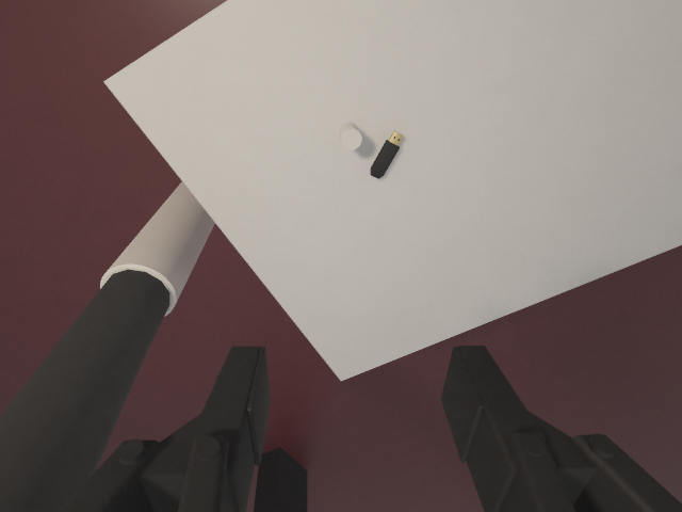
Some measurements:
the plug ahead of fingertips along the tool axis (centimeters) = 32
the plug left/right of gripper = right
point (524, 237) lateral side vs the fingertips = right
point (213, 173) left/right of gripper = left
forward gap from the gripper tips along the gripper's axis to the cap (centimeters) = 30
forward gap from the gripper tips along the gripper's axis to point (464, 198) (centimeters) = 34
